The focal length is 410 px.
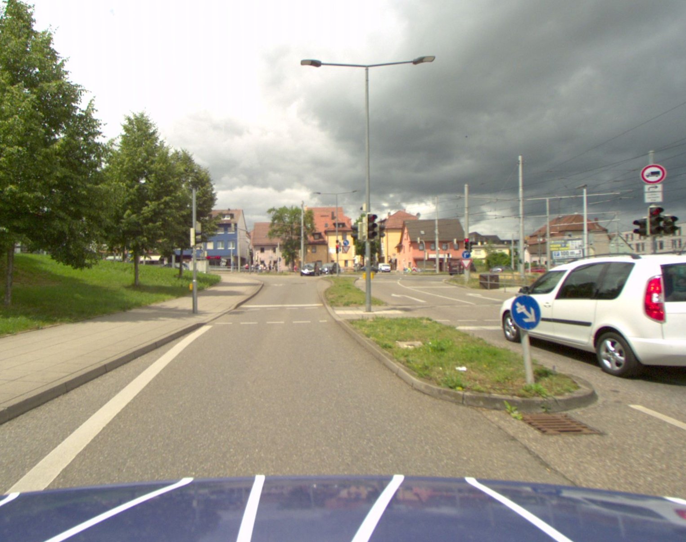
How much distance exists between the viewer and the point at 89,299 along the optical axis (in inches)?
554

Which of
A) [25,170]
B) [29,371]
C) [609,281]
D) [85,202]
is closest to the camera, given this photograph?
[29,371]

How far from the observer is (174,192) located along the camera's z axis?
18626 millimetres

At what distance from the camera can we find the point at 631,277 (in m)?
6.37

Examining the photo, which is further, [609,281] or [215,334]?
[215,334]

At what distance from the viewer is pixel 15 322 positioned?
342 inches

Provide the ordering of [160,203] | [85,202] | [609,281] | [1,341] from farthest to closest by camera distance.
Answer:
[160,203]
[85,202]
[1,341]
[609,281]

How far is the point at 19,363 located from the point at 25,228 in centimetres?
528

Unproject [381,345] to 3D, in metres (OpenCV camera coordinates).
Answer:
(0.67, 1.51, 8.64)

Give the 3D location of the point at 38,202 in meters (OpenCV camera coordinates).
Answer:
(-7.67, -1.74, 9.00)

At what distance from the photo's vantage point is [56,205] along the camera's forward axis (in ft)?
31.1

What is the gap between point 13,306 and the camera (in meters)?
10.6

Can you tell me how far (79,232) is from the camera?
9792 mm

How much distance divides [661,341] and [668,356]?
237 mm

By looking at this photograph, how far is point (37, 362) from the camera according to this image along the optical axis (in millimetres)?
5954

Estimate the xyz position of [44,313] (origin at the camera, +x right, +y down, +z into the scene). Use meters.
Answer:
(-8.70, 1.24, 10.45)

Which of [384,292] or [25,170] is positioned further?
[384,292]

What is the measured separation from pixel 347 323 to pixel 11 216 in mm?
10100

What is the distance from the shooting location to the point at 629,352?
19.4 ft

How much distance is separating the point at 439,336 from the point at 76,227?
9.55 m

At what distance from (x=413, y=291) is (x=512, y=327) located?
909 inches

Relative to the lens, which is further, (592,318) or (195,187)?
(195,187)

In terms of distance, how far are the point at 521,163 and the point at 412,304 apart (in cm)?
2464
